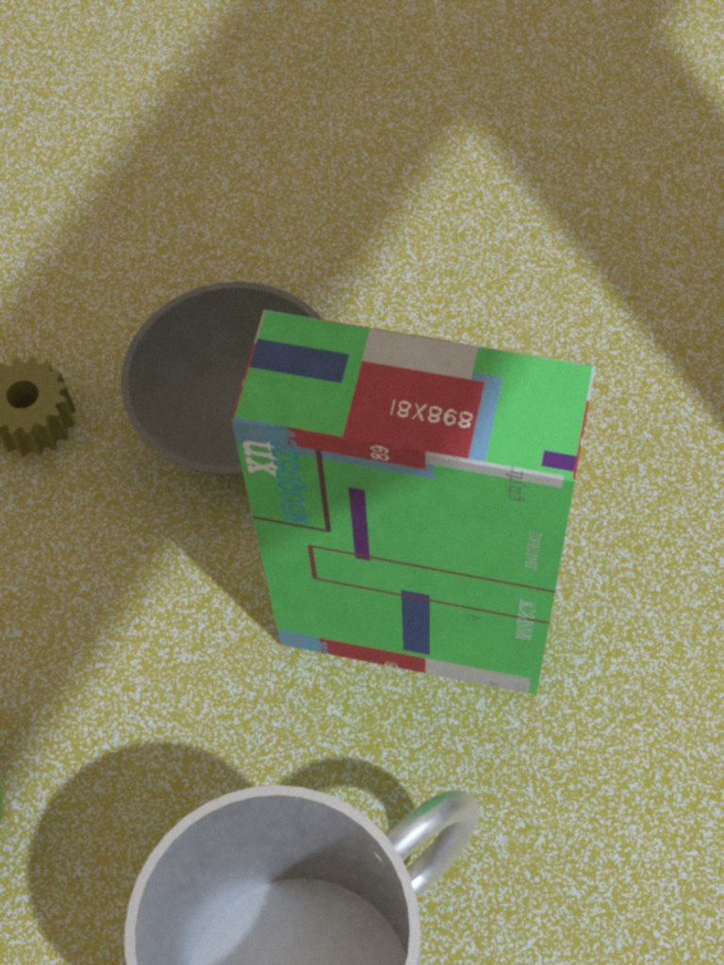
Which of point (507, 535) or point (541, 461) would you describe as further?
point (507, 535)

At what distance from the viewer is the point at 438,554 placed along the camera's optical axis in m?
0.524

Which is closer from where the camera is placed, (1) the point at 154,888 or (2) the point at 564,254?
(1) the point at 154,888

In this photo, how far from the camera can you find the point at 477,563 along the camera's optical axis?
1.717 feet

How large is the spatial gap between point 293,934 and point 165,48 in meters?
0.414

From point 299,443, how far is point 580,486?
0.694 ft

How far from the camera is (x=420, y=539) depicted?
51.7cm

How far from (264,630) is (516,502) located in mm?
184

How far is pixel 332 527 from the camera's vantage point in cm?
52.3

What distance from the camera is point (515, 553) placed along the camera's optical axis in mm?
511

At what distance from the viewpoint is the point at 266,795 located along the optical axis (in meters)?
0.493

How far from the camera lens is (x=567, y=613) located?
24.97 inches

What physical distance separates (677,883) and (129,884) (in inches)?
7.73

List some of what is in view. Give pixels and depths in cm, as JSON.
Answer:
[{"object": "gear", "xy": [41, 410], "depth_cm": 65.9}]

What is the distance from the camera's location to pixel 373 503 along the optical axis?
0.501m

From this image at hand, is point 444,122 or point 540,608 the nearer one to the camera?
point 540,608

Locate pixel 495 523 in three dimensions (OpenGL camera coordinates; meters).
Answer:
(0.040, -0.012, -0.495)

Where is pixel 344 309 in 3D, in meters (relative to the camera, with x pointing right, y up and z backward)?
(-0.007, 0.074, -0.700)
